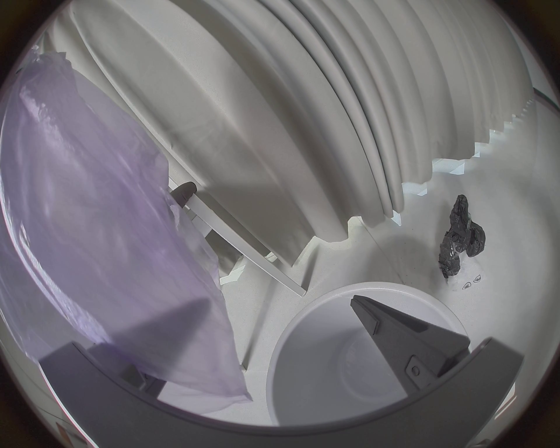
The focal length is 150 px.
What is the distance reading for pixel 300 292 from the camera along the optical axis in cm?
44.3

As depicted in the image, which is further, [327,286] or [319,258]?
[319,258]

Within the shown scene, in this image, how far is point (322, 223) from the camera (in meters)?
0.455

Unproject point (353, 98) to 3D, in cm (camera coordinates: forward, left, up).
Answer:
(22.6, -14.5, 24.9)

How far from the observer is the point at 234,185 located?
374mm

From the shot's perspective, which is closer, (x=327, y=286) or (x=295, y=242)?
(x=327, y=286)

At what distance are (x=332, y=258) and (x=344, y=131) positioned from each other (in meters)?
0.378

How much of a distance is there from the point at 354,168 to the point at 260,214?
278 mm

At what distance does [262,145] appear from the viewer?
0.342 meters

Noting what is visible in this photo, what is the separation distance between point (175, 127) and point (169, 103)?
0.066m

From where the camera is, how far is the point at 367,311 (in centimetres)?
7.0

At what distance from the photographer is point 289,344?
17.1 centimetres

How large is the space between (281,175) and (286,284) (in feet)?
0.977

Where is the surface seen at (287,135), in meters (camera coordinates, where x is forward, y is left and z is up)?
(0.281, -0.014, 0.182)

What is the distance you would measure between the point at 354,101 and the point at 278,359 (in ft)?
1.485

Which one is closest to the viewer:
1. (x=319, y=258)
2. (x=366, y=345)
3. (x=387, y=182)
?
(x=366, y=345)

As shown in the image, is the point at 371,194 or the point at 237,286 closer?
the point at 371,194

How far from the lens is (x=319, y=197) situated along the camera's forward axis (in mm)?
377

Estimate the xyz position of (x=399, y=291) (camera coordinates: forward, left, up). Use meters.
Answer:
(0.130, -0.131, -0.073)

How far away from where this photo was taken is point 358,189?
1.200 feet

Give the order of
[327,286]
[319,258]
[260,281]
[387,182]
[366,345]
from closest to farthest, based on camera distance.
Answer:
[366,345] → [387,182] → [327,286] → [319,258] → [260,281]

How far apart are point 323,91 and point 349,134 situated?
0.334 ft

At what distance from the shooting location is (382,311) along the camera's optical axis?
0.059 metres
